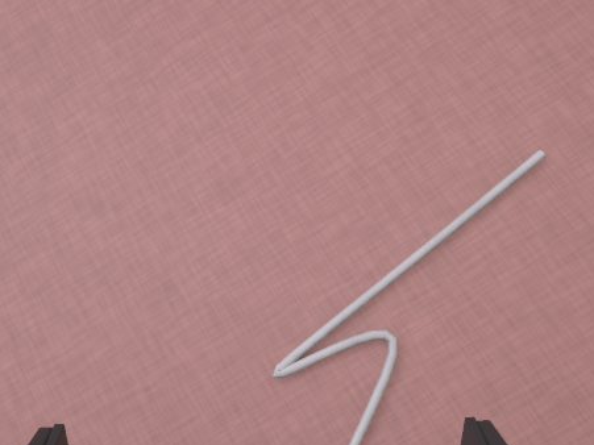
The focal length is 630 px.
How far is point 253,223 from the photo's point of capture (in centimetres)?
23.3

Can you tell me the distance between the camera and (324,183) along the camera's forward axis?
0.767 ft

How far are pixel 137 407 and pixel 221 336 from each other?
0.129 ft

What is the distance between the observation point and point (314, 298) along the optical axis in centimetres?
22.3

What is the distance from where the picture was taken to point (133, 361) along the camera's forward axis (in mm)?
224

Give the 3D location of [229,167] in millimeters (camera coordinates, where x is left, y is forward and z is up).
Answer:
(26, 239, 21)

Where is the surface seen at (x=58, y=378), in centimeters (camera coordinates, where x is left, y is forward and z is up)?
(8.8, 22.6, -5.8)

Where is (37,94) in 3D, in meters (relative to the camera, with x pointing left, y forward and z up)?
(0.108, 0.257, 0.053)

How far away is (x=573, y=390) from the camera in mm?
207

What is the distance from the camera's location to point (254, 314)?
0.224m

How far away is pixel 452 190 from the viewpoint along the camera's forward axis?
0.228 meters

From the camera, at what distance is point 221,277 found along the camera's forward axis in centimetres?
22.9

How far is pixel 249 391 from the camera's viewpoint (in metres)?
0.217
